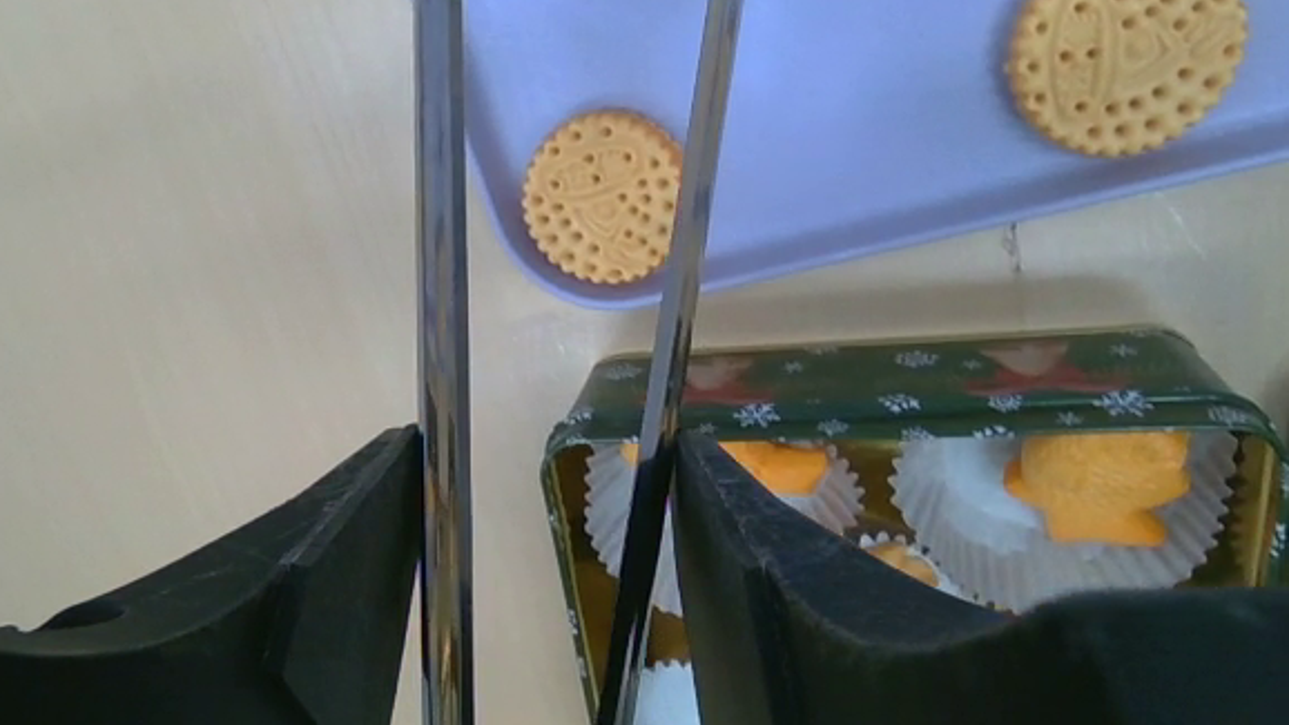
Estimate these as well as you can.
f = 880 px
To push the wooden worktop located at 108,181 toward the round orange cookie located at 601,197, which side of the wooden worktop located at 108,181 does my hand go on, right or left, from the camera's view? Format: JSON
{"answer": "left"}
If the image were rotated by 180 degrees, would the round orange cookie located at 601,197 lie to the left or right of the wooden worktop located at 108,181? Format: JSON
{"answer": "left"}
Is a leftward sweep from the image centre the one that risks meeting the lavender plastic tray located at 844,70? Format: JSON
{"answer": "no"}
